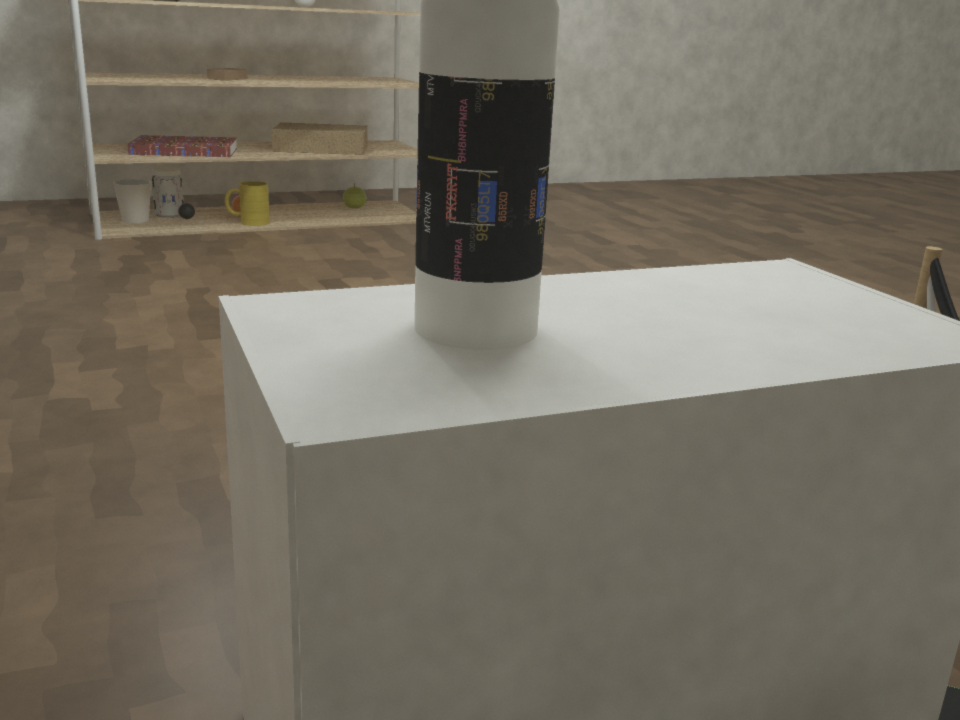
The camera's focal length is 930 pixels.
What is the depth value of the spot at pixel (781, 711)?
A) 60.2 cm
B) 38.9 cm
A) 60.2 cm
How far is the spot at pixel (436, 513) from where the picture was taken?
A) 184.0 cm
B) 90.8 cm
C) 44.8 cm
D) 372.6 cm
C) 44.8 cm
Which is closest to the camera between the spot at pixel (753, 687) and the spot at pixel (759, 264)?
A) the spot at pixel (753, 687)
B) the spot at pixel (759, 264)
A) the spot at pixel (753, 687)
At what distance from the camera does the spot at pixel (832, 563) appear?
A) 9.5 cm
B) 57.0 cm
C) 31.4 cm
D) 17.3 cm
B) 57.0 cm
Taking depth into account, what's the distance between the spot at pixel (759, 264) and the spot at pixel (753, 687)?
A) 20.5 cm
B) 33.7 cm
B) 33.7 cm
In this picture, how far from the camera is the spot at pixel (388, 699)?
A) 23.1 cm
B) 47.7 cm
B) 47.7 cm
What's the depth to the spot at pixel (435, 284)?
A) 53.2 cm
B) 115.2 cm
A) 53.2 cm
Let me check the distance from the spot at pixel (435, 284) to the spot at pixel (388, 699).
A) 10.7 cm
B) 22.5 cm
B) 22.5 cm
